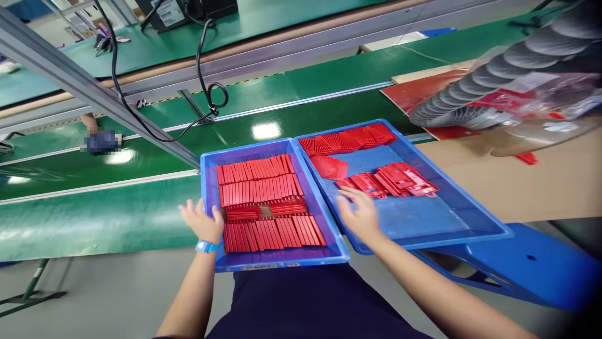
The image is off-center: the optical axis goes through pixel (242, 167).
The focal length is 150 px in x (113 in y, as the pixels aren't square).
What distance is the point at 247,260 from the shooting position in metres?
0.448

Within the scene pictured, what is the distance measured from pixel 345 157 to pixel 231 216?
55.8cm

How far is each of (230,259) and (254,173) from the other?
15.12 inches

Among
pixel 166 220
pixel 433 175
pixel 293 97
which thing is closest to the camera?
pixel 433 175

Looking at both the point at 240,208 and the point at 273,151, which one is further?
the point at 273,151

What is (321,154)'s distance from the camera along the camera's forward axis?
58.9 cm

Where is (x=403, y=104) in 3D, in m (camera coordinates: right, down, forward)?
(0.756, -0.390, 0.686)

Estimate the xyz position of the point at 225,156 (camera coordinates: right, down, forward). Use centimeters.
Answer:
(-7.4, -6.1, 63.1)

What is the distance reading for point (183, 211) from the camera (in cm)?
40.0

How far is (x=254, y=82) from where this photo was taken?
107.9 centimetres

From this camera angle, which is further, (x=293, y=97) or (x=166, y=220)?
(x=293, y=97)

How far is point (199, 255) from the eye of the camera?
338 millimetres

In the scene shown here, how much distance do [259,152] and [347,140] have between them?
0.352m

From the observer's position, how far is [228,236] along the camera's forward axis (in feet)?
1.635

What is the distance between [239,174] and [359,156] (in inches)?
19.97

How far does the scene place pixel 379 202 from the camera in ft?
1.691

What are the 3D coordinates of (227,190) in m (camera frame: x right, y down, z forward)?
(-0.061, 0.126, 0.580)

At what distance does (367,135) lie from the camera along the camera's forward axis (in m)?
0.575

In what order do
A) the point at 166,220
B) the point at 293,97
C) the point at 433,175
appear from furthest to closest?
the point at 293,97 → the point at 166,220 → the point at 433,175

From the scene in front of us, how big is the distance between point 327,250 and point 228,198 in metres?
0.371

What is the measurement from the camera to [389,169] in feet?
1.758

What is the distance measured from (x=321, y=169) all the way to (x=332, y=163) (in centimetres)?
5.3
